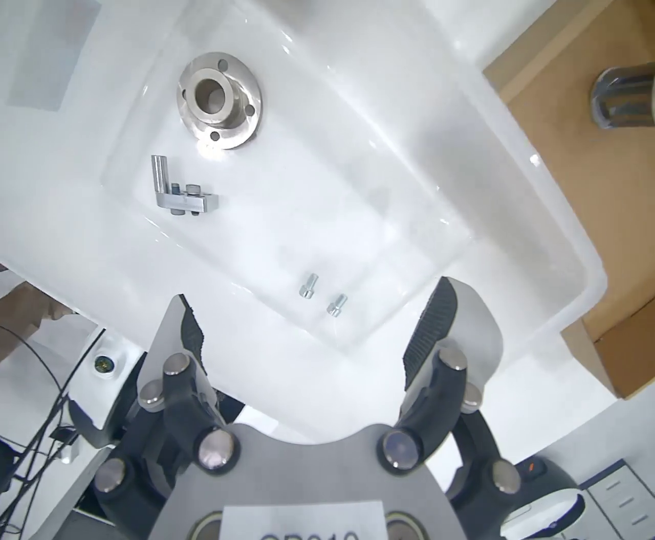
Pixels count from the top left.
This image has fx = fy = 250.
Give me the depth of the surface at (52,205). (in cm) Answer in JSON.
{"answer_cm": 19.9}
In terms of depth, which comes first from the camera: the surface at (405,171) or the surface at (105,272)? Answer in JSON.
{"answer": "surface at (405,171)"}
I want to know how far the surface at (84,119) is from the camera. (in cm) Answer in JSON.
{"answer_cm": 17.2}
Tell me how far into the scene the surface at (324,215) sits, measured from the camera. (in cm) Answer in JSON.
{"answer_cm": 20.9}
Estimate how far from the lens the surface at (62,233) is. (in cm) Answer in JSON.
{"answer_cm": 21.0}
